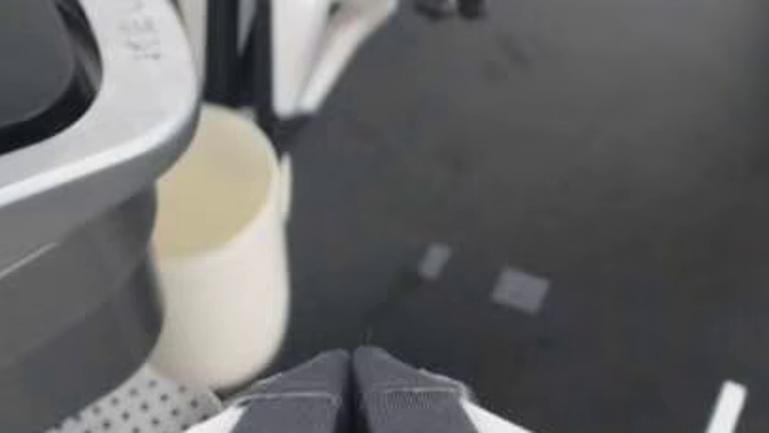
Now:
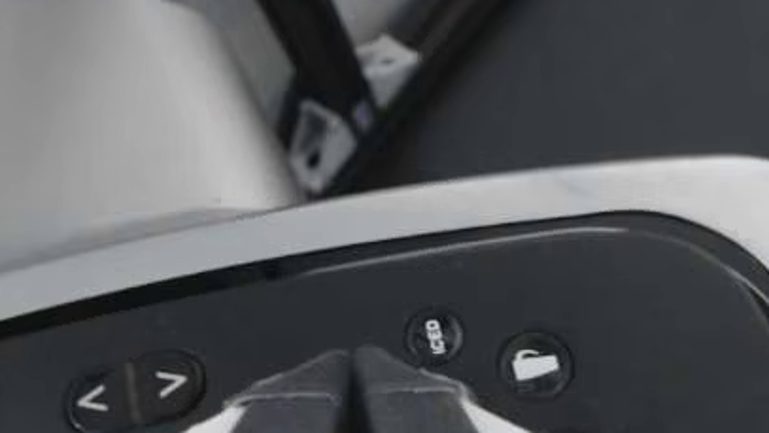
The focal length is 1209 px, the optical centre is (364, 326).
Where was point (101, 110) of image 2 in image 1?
out of view
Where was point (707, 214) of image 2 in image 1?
out of view
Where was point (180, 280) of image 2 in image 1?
out of view
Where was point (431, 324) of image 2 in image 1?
out of view
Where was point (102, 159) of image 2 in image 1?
out of view
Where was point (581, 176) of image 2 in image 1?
out of view
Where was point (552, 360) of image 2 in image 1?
out of view
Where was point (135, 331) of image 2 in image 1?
out of view
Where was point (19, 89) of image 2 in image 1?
out of view
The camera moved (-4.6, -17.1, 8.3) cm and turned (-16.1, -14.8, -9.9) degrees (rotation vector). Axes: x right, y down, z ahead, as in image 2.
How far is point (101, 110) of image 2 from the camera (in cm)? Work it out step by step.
Same point in image 1: out of view, so can't triangulate
Depth by eye ≈ 21.9 cm
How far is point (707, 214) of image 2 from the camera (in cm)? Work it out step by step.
Same point in image 1: out of view, so can't triangulate
Depth by eye ≈ 18.6 cm
